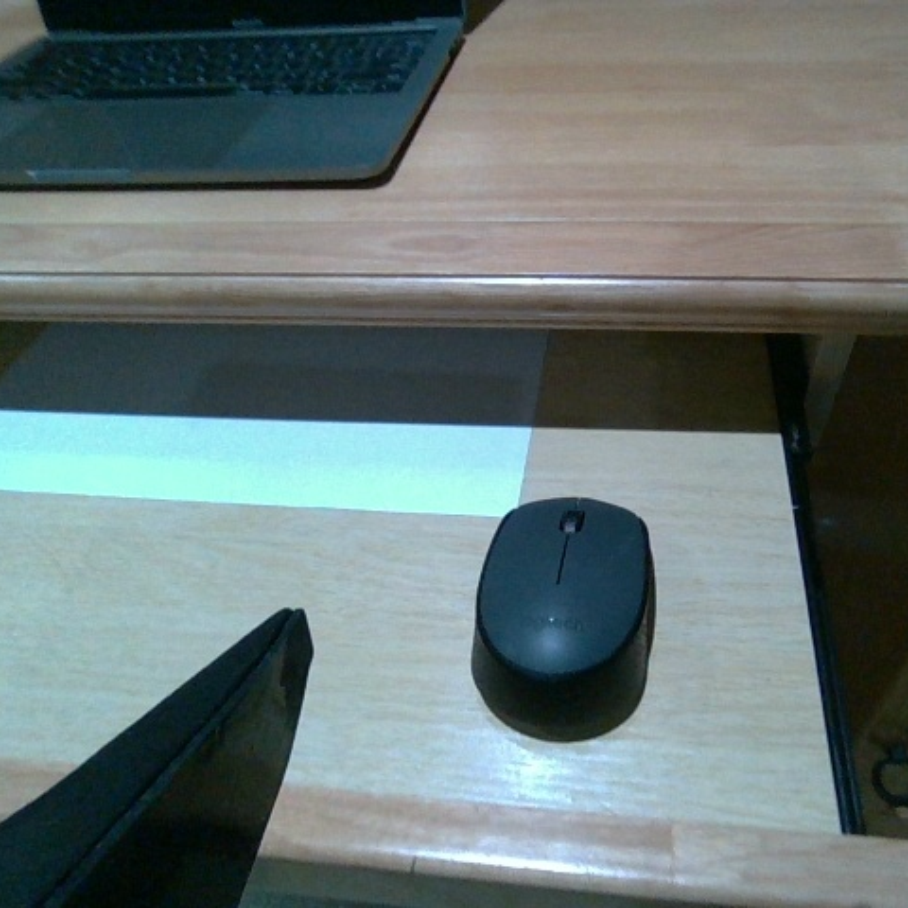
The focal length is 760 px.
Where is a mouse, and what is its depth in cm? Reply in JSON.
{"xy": [566, 591], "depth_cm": 25.5}
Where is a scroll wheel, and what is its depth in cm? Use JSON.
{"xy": [570, 521], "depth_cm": 28.2}
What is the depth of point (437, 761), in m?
0.247
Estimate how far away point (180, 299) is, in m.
0.315
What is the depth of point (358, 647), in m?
0.279
